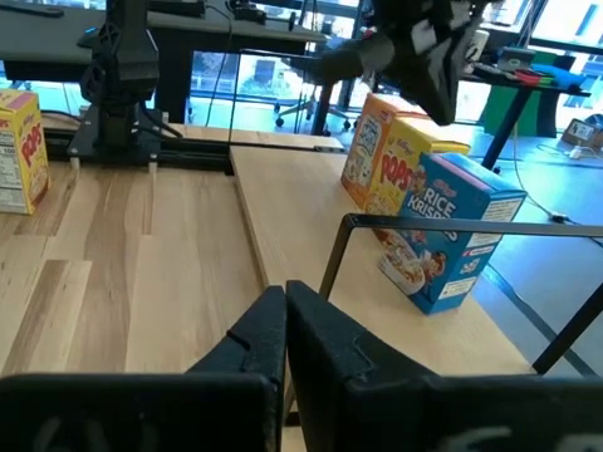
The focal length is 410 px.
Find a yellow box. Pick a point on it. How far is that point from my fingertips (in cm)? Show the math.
Where the fingertips would meet: at (287, 295), depth ≈ 10.9 cm
Yellow box: at (5, 114), depth ≈ 40.0 cm
Forward = object depth − fingertip depth = 40.0 − 10.9 = 29.1 cm
Right of the fingertips ≈ -25.0 cm
Down from the fingertips ≈ -12.8 cm
Distance = √(forward² + right² + down²) = √(29.1² + (-25.0)² + (-12.8)²) = 40.4 cm
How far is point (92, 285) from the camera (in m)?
0.388
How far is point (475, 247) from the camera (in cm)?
31.6
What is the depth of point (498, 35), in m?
2.447
